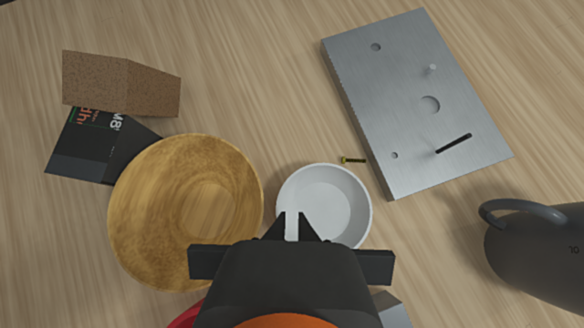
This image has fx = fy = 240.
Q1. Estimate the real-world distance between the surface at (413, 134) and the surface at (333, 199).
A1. 4.6 inches

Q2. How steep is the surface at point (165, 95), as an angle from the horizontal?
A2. 90 degrees

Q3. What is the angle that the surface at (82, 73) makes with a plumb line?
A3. 67 degrees

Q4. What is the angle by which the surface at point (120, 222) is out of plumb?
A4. 28 degrees

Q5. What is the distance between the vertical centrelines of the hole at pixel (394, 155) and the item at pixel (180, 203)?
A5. 8.5 inches

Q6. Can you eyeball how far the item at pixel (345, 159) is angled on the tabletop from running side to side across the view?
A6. 3 degrees

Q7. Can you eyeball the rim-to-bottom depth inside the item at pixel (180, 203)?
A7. 2.3 inches

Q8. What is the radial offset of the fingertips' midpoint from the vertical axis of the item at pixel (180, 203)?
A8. 3.9 inches

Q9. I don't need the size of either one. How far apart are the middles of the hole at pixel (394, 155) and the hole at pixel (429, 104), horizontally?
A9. 3.0 inches

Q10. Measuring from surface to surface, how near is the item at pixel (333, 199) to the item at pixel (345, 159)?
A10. 0.9 inches

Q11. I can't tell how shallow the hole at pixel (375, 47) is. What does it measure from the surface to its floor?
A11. 0.2 inches

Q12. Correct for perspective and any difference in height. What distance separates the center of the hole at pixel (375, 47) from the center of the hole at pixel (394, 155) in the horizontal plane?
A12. 5.5 inches

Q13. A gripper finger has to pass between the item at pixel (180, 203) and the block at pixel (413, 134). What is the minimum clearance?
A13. 5.1 inches

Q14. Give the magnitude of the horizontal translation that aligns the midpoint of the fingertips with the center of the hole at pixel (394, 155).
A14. 5.2 inches

